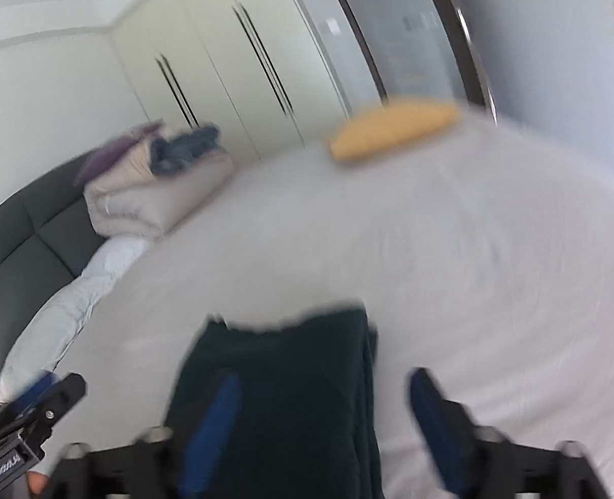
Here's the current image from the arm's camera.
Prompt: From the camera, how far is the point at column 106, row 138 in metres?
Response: It's 1.91m away.

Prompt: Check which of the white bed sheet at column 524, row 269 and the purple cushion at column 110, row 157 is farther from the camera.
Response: It would be the purple cushion.

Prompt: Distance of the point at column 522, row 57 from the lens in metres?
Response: Around 1.46m.

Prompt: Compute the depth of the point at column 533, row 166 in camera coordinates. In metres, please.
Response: The camera is 0.47m from the point at column 533, row 166.

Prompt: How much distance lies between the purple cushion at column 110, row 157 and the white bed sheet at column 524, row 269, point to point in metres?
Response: Estimated: 1.56m.

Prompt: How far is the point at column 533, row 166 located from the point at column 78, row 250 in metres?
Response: It's about 1.86m.

